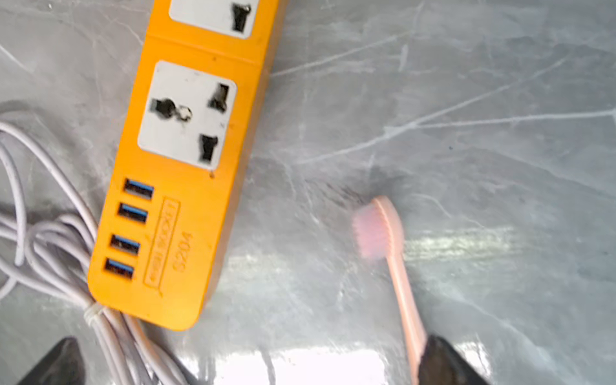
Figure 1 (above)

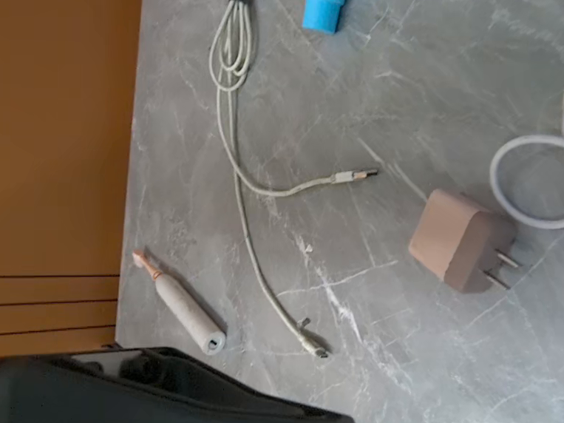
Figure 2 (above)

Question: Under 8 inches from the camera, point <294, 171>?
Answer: no

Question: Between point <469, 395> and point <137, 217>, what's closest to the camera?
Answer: point <469, 395>

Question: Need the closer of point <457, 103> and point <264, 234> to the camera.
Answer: point <457, 103>

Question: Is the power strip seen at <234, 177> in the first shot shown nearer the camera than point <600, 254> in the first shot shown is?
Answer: yes

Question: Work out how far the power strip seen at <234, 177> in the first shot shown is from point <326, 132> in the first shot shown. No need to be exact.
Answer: 2 inches

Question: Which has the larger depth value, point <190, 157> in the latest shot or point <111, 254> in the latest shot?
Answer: point <111, 254> in the latest shot

